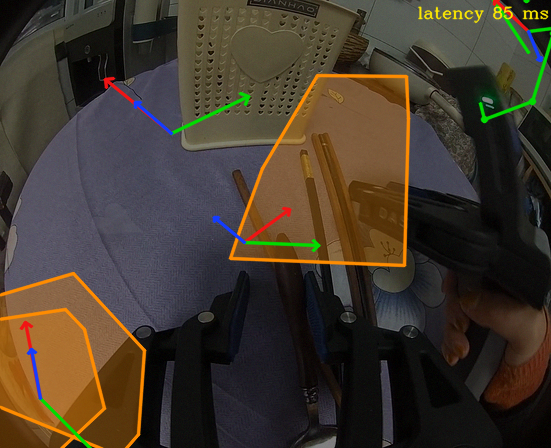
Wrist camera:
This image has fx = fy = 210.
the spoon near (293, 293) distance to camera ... 11.2 centimeters.
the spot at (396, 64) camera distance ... 44.1 centimeters.
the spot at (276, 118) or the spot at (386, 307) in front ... The spot at (386, 307).
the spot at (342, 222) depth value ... 16.7 centimeters.
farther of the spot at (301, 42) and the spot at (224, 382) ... The spot at (301, 42).
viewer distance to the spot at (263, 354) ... 10.5 centimeters.
